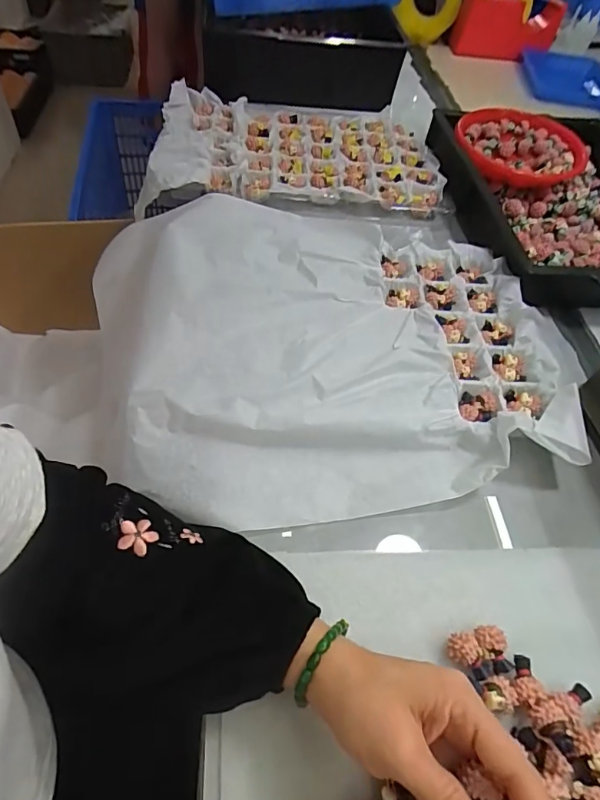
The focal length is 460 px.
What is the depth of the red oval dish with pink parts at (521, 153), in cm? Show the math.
Endpoints: (454, 131), (589, 159)
Actual span ≈ 20.4 cm
Apparent span = √((589 − 454)² + (159 − 131)²) = 138 px
Distance = focal length × actual span ÷ apparent span = 460 × 20.4 ÷ 138 = 68.0 cm
